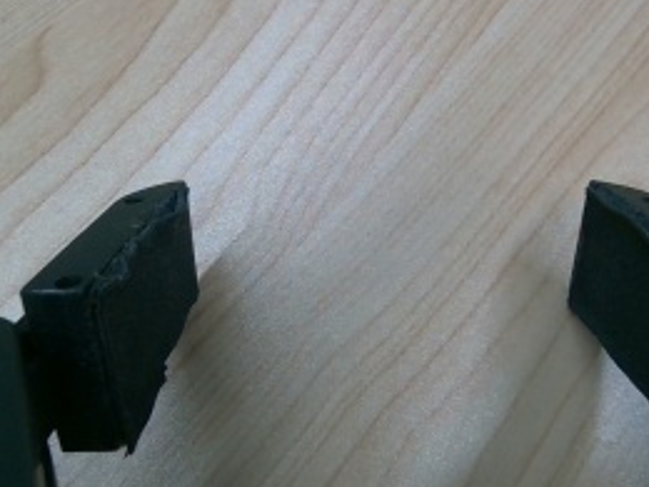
How far does the spot at pixel (x=98, y=423) lie from the point of view of this shot, in millimetres? Leave out the unit.
67

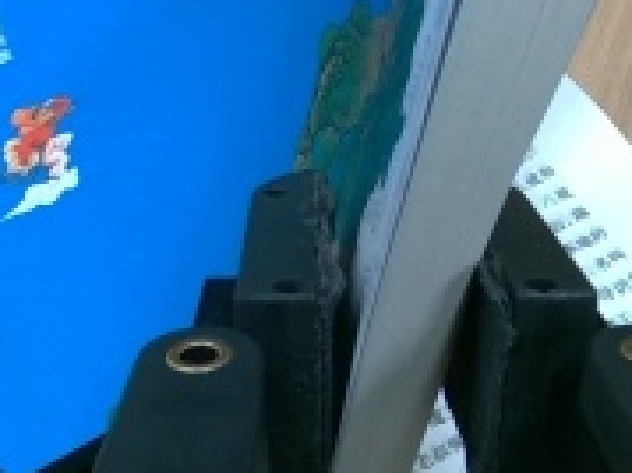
How far does the spot at pixel (x=626, y=284) lie from the point of view of this shot, in millimetres? Leave out the unit.
176

